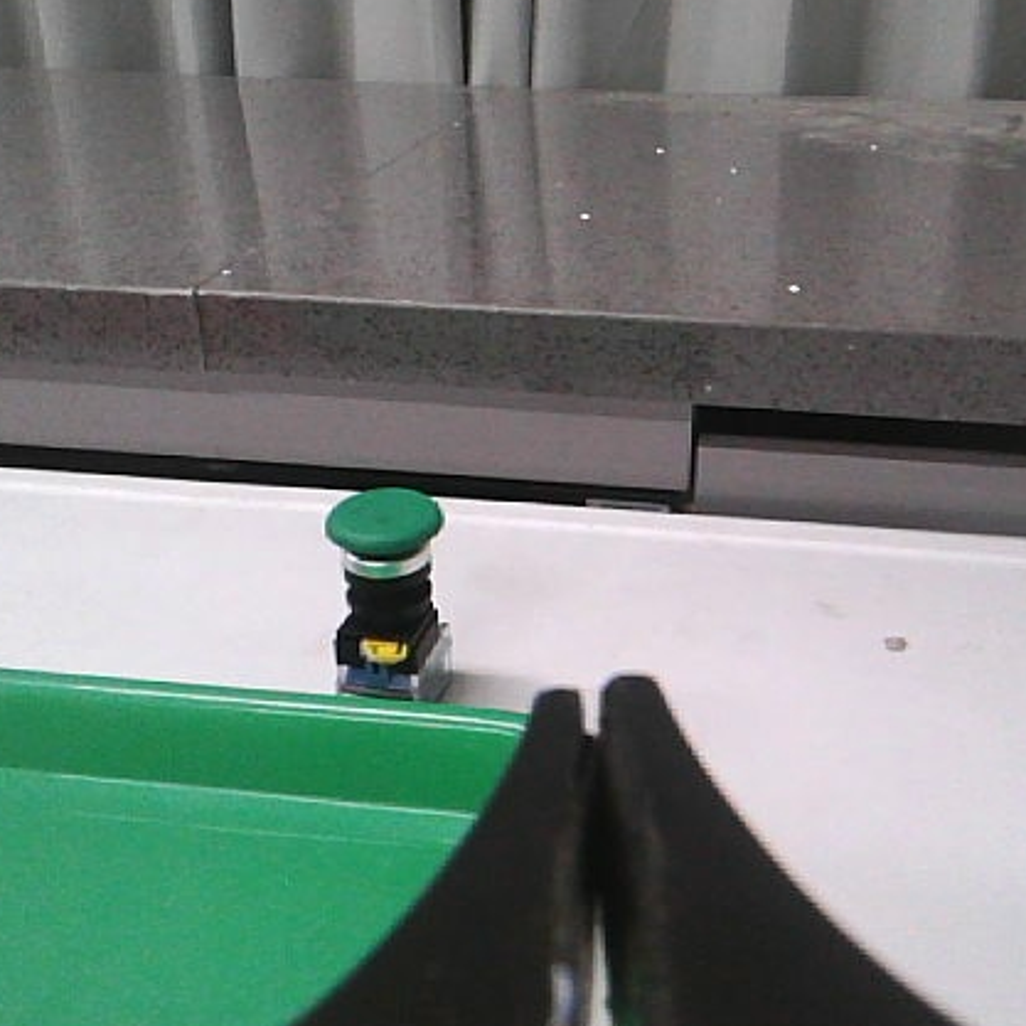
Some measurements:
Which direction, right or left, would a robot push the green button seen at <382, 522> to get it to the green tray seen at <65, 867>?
left
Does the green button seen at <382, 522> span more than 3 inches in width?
no
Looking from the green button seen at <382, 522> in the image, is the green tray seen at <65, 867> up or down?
down
